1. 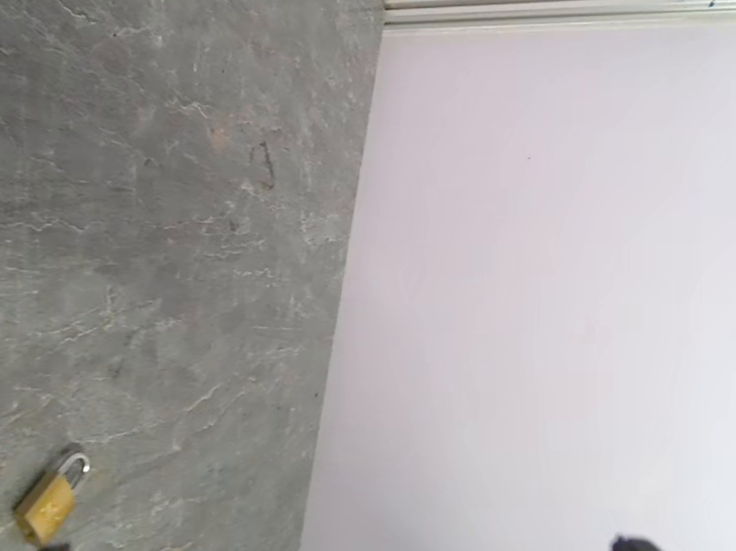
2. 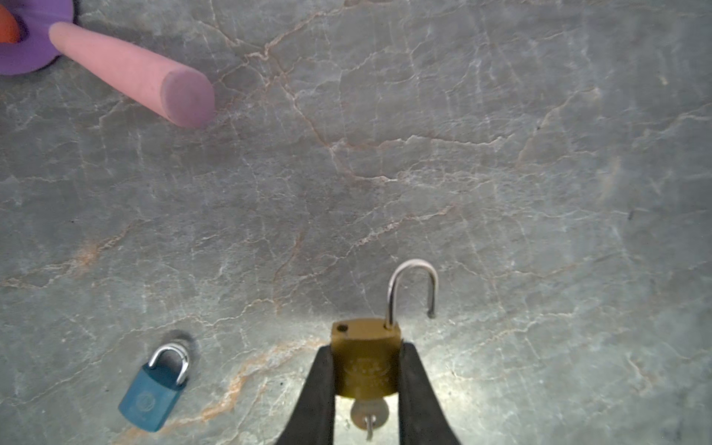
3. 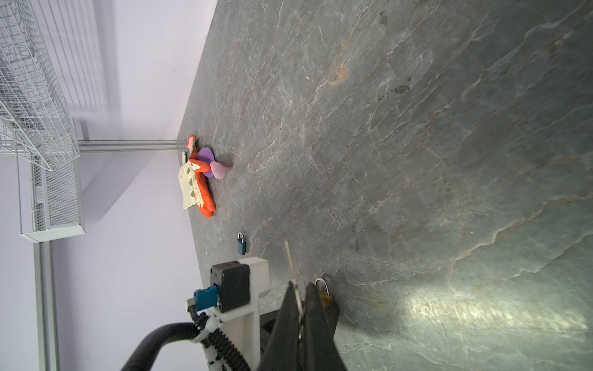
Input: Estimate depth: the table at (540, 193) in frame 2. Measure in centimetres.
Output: Depth: 14.2 cm.
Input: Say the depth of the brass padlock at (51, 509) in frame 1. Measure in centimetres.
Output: About 29.7 cm from the camera.
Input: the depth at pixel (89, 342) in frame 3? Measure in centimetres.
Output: Around 60.4 cm.
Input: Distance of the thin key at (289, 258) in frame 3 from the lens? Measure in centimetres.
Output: 30.9 cm.
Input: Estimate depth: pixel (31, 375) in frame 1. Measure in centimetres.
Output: That's 28.9 cm.
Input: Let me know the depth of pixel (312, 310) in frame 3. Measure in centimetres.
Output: Depth: 7.5 cm.
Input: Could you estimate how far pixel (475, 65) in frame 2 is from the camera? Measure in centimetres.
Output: It's about 14.5 cm away.
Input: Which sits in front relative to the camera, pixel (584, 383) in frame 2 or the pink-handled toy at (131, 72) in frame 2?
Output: The pink-handled toy at (131, 72) in frame 2 is in front.
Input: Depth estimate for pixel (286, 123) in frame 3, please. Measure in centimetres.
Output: It's roughly 28.1 cm from the lens.
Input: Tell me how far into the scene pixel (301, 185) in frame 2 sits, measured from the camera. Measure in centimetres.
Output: Its depth is about 14.5 cm.
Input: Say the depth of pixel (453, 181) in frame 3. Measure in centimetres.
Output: Depth: 14.6 cm.
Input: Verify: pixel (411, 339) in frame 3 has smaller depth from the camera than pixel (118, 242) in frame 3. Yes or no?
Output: yes
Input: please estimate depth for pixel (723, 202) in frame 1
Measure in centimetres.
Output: Somewhere near 67.2 cm.
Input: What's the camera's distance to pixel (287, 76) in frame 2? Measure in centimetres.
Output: I'd say 14.8 cm.
